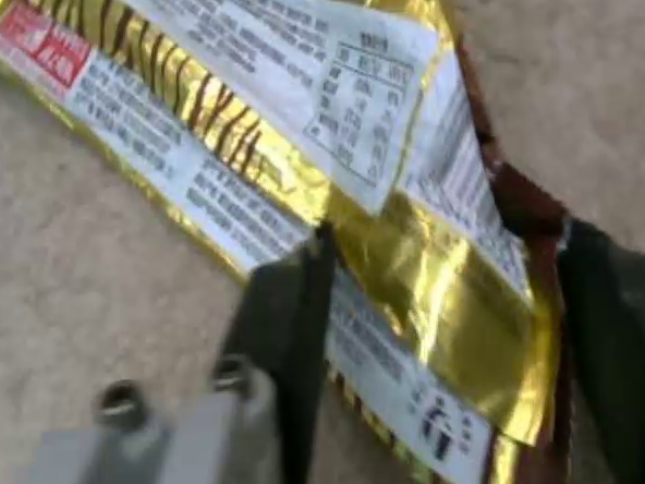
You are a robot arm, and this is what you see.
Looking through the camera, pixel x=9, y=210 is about 148 mm away.
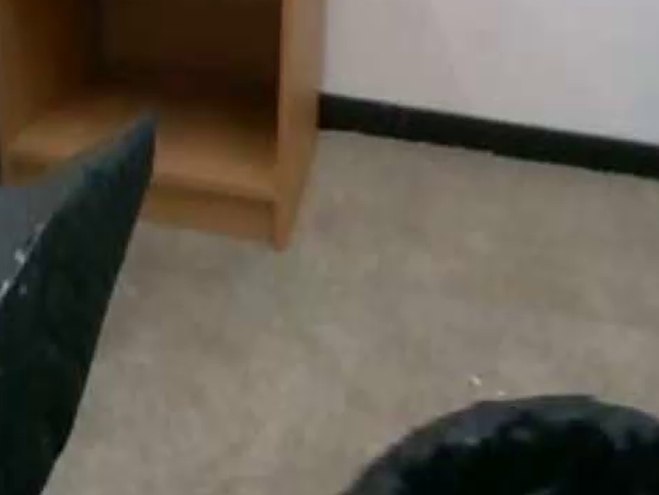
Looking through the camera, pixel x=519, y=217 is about 1052 mm away.
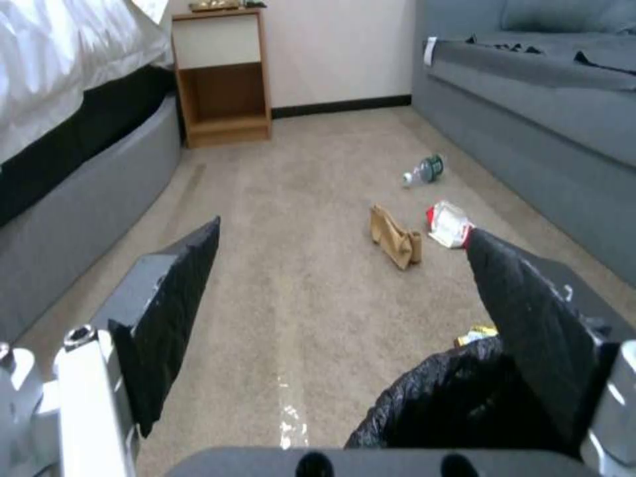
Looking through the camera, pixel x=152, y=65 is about 1309 mm away.
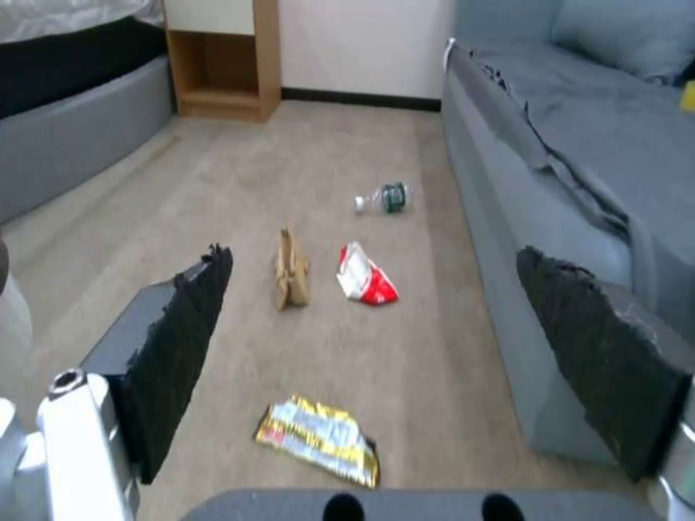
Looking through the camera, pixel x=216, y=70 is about 1785 mm away.
